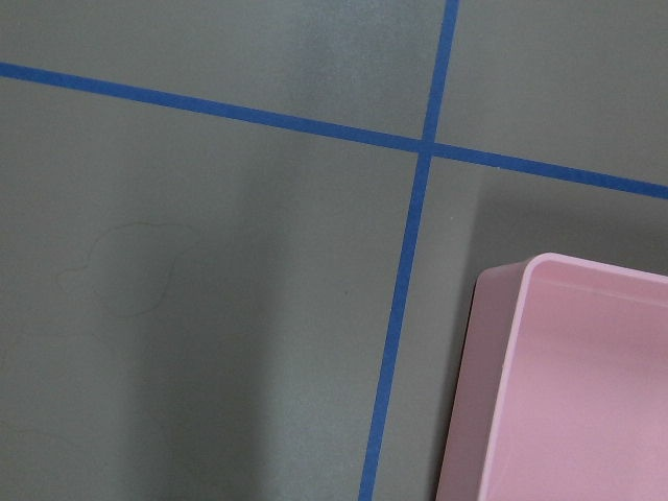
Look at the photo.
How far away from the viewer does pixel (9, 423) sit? about 35.0 centimeters
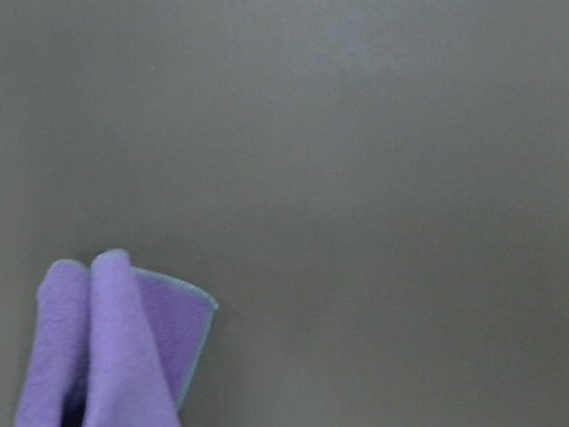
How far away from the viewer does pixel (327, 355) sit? about 30.4 centimeters
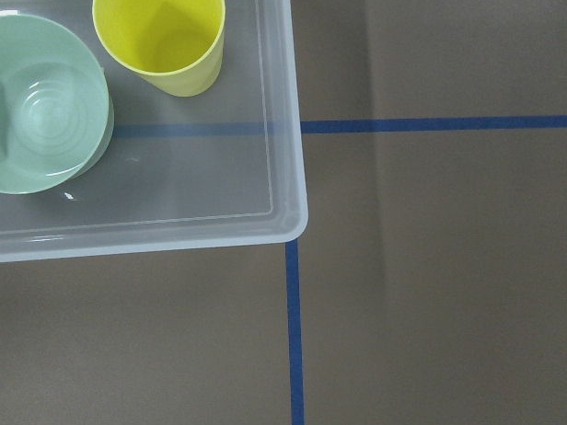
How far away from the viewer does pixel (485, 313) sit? about 34.7 centimeters
